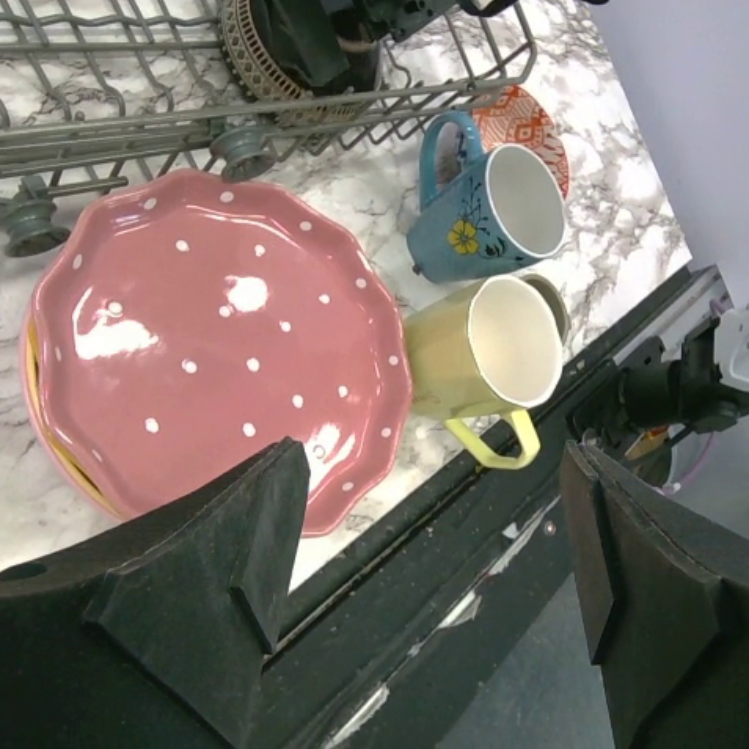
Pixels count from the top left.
Operator: Compared with the pink dotted plate near (x=215, y=324), is the mug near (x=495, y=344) further right or left in the photo? Answer in JSON.
Robot: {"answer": "right"}
Operator: Would advancing the gripper 29cm along its pointing direction carry the fingertips beyond the point level with the pink dotted plate near (x=215, y=324)? Answer in JSON.
Robot: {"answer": true}
